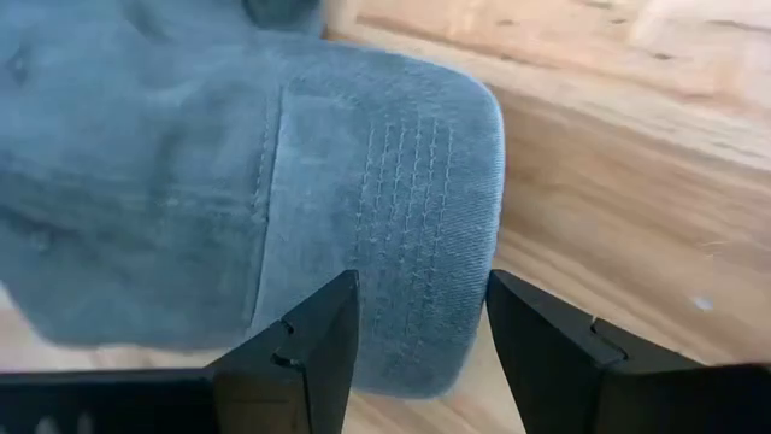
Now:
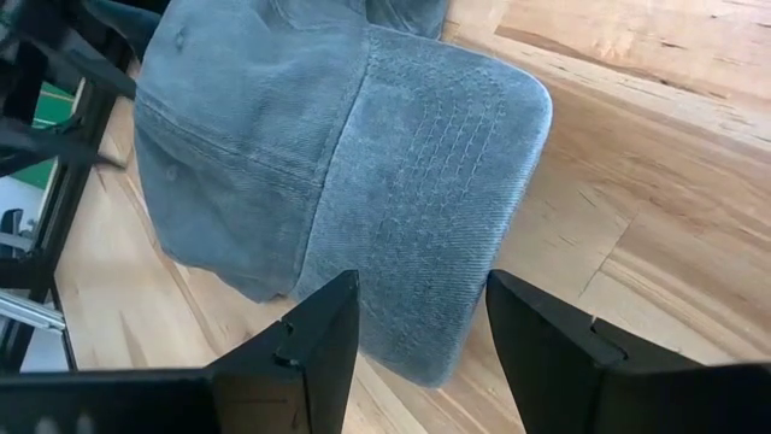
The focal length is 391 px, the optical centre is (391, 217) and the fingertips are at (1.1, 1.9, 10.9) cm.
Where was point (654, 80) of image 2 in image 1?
[498, 55]
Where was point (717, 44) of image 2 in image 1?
[544, 19]
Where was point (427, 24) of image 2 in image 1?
[308, 23]
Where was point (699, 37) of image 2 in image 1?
[529, 14]
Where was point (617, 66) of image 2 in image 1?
[465, 45]
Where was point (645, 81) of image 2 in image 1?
[489, 57]
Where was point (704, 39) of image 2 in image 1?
[533, 15]
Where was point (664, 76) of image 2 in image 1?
[505, 51]
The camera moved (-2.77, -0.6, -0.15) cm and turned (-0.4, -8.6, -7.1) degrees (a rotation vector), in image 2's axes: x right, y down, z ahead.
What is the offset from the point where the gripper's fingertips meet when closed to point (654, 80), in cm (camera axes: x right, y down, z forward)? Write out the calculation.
In image 1: (498, 55)
Lens distortion: small
Without the rotation = (498, 55) rotated by (0.4, 8.6, 7.1) degrees = (586, 61)
Shift in x = 586 - 654 = -68 px
Pixels from centre = 586 - 391 = 195 px
Depth = (focal length · move right - pixels from centre · move ahead) / shift = (391 · (-2.77) - 195 · (-0.15)) / (-68) = (-1083.07 - (-29.25)) / (-68) = -1053.82 / (-68) = 15.5 cm
Right of the camera ≈ 10.6 cm
Down from the camera ≈ -5.5 cm
Offset = (right, down, depth) - fingertips = (10.6, -5.5, 15.5) - (1.1, 1.9, 10.9) = (9.5, -7.4, 4.6) cm
If I closed now, would that point be between the fingertips? no
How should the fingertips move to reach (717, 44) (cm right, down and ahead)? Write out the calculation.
In image 1: (544, 19)
Lens distortion: small
Without the rotation = (544, 19) rotated by (0.4, 8.6, 7.1) degrees = (643, 25)
Shift in x = 643 - 717 = -74 px
Pixels from centre = 643 - 391 = 252 px
Depth = (focal length · move right - pixels from centre · move ahead) / shift = (391 · (-2.77) - 252 · (-0.15)) / (-74) = (-1083.07 - (-37.8)) / (-74) = -1045.27 / (-74) = 14.1 cm
Right of the camera ≈ 11.9 cm
Down from the camera ≈ -6.4 cm
Offset = (right, down, depth) - fingertips = (11.9, -6.4, 14.1) - (1.1, 1.9, 10.9) = (10.8, -8.3, 3.2) cm
If I closed now, would that point be between the fingertips? no
